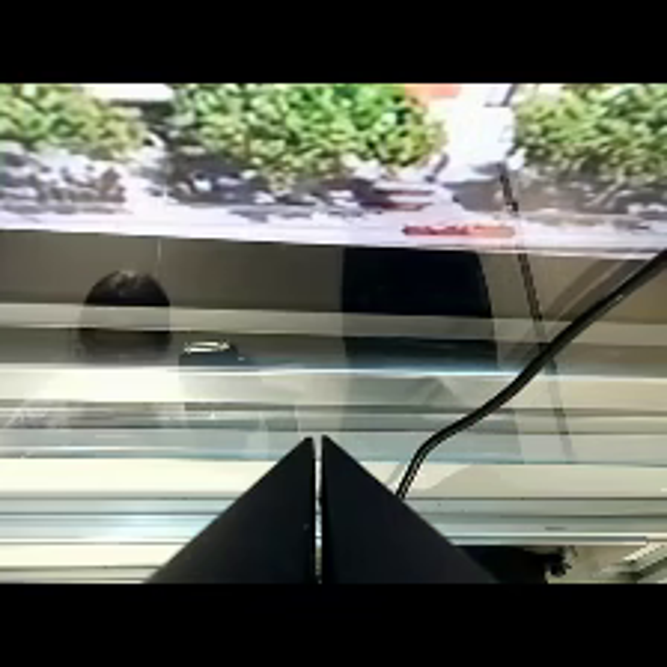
- please estimate depth for the point at (x=144, y=376)
Give it in cm. A rough figure will do. Return JSON.
- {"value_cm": 27}
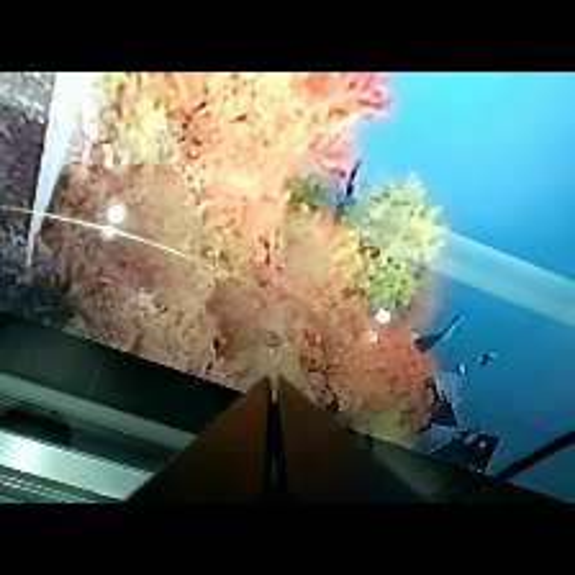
- please estimate depth for the point at (x=127, y=429)
Give it in cm. A rough figure will do. Return JSON.
- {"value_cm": 30}
